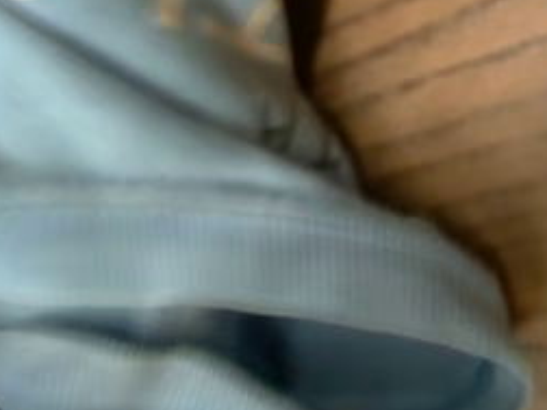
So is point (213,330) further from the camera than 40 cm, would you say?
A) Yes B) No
B
